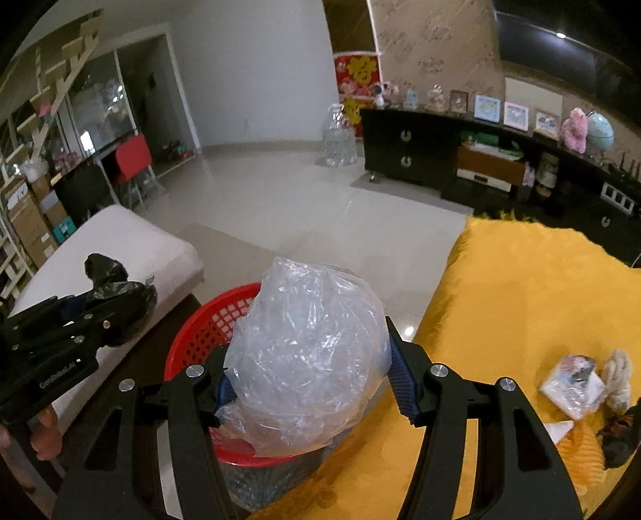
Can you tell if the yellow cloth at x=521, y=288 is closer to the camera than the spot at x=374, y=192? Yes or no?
yes
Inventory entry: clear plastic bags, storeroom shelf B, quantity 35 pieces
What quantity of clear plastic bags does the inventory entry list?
The entry lists 35 pieces.
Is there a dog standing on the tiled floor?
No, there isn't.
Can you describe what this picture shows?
A black gripper holds a bundle of clear plastic over a basket in a living room with a tiled floor, a yellow-covered seat and a long dark cabinet.
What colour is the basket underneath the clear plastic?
The basket is red.
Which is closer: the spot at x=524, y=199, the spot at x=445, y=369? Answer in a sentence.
In the depth comparison of the spot at x=524, y=199 and the spot at x=445, y=369, the closer one is the spot at x=445, y=369.
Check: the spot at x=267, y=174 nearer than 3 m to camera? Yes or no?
yes
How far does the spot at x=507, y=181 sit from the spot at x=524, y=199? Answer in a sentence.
The straight-line distance between the spot at x=524, y=199 and the spot at x=507, y=181 is 0.174 m.
